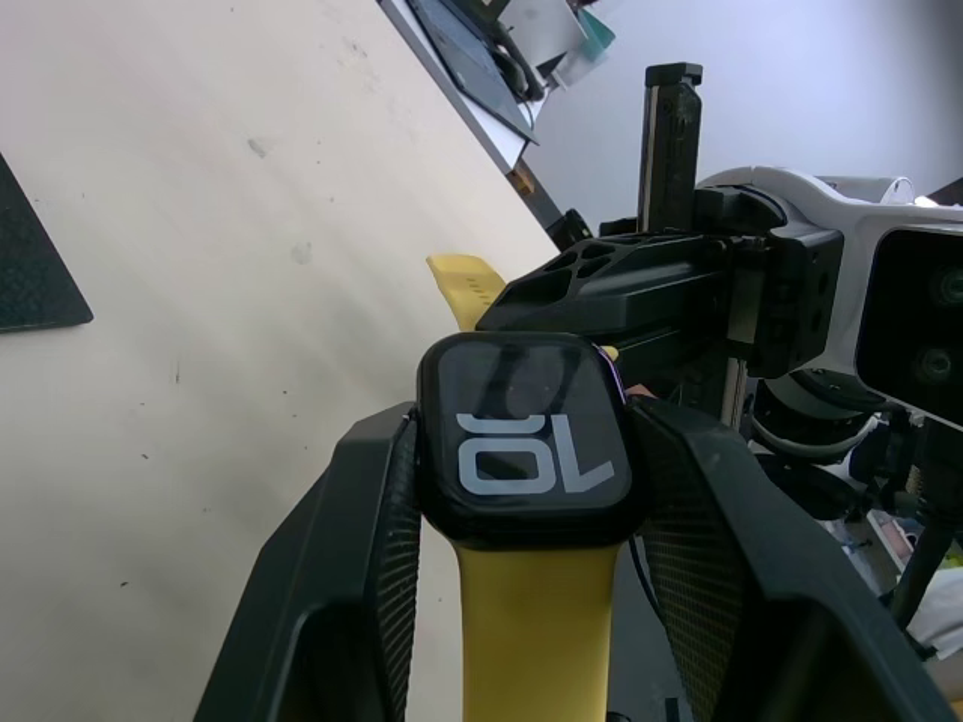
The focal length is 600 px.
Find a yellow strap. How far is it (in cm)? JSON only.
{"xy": [536, 608], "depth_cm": 8.7}
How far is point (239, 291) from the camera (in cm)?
20.4
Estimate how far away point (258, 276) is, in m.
0.22
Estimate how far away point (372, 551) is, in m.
0.06
